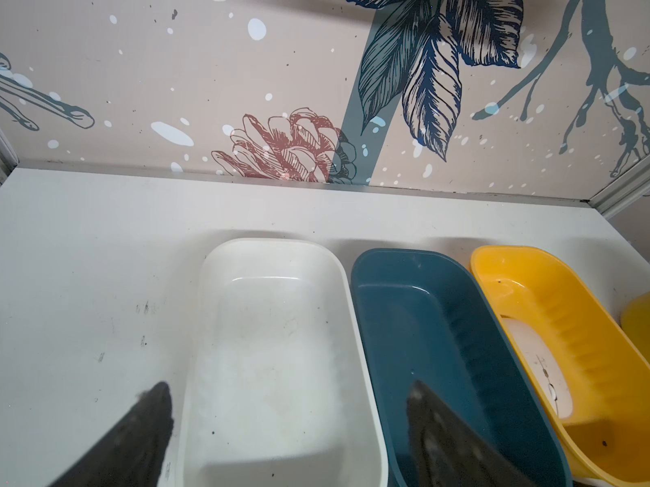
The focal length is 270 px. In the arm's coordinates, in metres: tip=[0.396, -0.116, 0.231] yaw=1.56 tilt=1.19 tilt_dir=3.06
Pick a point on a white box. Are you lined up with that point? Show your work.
White box: pixel (270, 338)
Where the gripper would land, going straight down: (248, 454)
Error right in the picture ~ 0.018 m
Error up in the picture ~ 0.103 m
Picture right, in the arm's axes = (cos(yaw), sin(yaw)) = (cos(1.56), sin(1.56)) = (0.011, 1.000)
Picture up, in the arm's axes = (-sin(yaw), cos(yaw)) = (-1.000, 0.011)
Move = error right * picture right + error up * picture up = 0.018 * (0.011, 1.000) + 0.103 * (-1.000, 0.011) = (-0.103, 0.019) m
Target = tip + move = (0.396, -0.116) + (-0.103, 0.019) = (0.293, -0.097) m
Distance to move = sqrt((-0.103)**2 + 0.019**2) = 0.105 m
Lined up (within 0.02 m)? 0.105 >= 0.02, so no
